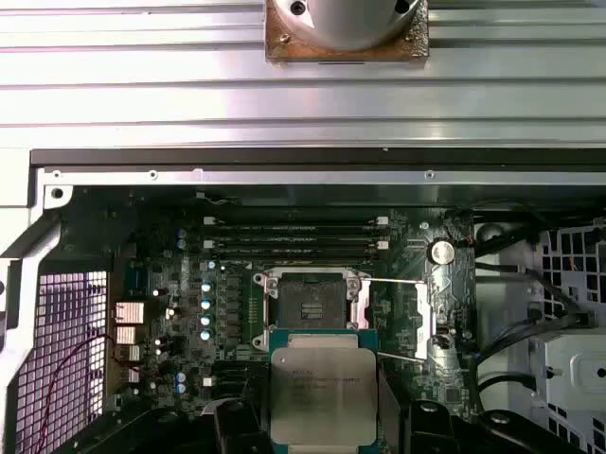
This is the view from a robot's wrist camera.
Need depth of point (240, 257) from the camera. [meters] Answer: 0.333 meters
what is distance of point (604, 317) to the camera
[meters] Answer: 0.262 meters
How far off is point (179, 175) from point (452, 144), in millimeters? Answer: 269 millimeters
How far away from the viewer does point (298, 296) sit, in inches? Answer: 12.8 inches
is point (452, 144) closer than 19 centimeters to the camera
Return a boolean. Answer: false
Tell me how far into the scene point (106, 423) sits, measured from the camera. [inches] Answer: 11.3 inches
